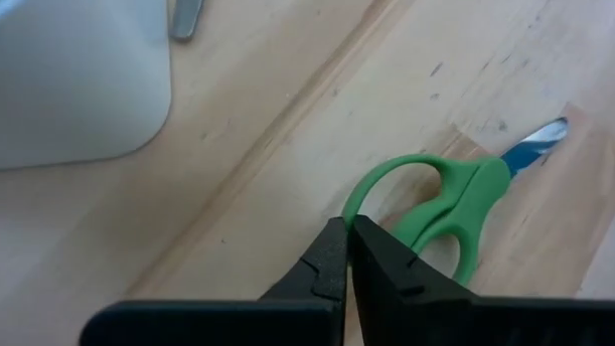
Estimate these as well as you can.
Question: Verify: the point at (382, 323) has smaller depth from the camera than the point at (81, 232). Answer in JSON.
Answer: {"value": true}

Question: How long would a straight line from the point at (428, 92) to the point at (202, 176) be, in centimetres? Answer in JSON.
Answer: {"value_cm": 10.1}

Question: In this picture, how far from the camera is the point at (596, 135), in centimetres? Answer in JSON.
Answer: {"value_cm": 14.5}

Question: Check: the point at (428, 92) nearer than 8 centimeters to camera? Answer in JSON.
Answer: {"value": false}

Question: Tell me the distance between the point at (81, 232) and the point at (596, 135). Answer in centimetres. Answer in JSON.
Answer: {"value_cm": 21.9}

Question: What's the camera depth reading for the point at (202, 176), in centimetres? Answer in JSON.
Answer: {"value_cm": 12.6}

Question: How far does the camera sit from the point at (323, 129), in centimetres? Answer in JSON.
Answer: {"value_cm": 13.4}

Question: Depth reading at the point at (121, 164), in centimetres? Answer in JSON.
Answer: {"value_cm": 12.4}

